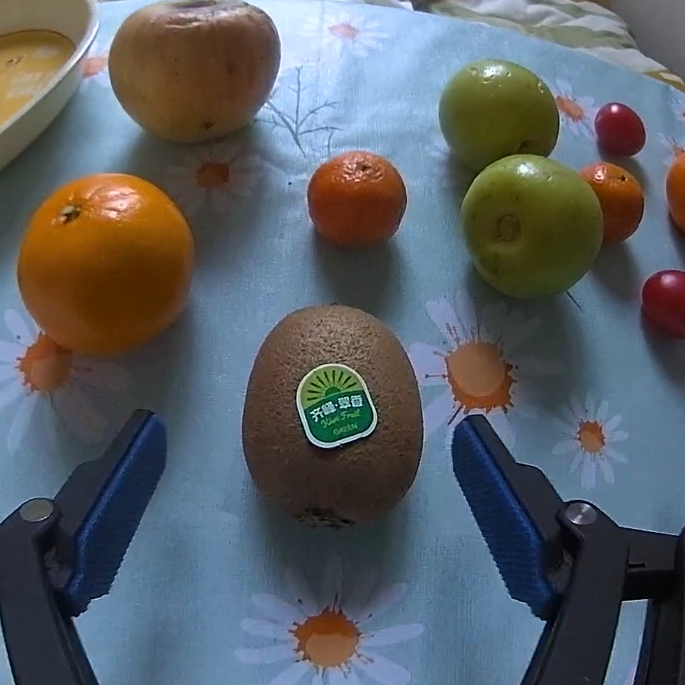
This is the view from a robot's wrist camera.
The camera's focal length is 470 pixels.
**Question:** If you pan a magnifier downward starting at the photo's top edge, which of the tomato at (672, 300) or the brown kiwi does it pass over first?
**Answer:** the tomato

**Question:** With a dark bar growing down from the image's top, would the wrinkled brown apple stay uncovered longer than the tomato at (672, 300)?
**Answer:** no

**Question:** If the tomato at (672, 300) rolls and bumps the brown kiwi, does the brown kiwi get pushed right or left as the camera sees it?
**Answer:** left

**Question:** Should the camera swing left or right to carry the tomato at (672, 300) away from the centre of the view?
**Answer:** left

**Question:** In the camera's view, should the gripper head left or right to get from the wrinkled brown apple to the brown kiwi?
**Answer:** right

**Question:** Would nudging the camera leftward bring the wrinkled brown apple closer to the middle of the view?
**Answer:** yes

